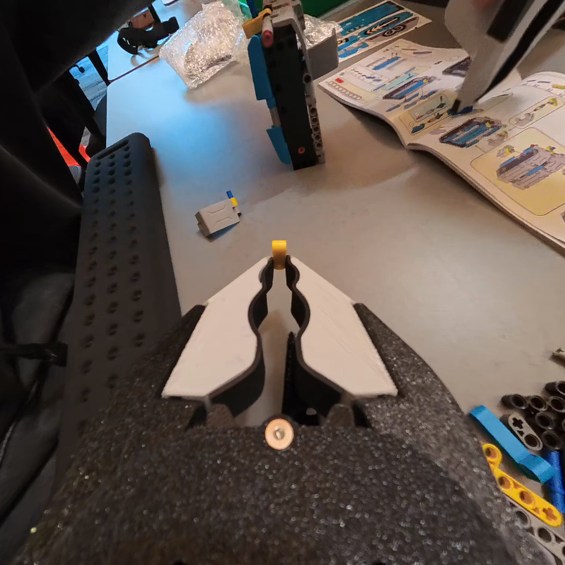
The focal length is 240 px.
nearer the camera, the point at (310, 367) or the point at (369, 137): the point at (310, 367)
nearer the camera, the point at (189, 55) or the point at (519, 302): the point at (519, 302)
nearer the camera, the point at (196, 55) or the point at (538, 49): the point at (538, 49)
depth reading for the point at (286, 475): 0.05 m
straight-line distance the point at (519, 302) to the point at (286, 475): 0.18 m
